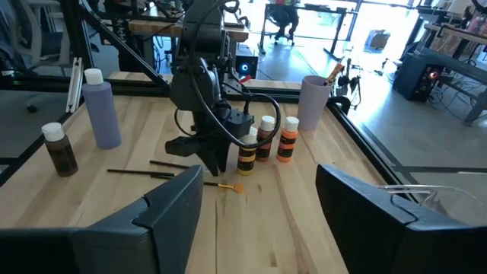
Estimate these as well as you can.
<question>Sideways distance, fingertips to the orange bottle at x=290, y=130 (cm)? Format: JSON Use signs: + is right.</question>
<answer>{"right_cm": 8.7}</answer>
<question>How far should I advance the hand so its fingertips are level with the orange bottle at x=290, y=130 (cm)? Format: JSON</question>
<answer>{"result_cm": 37.9}</answer>
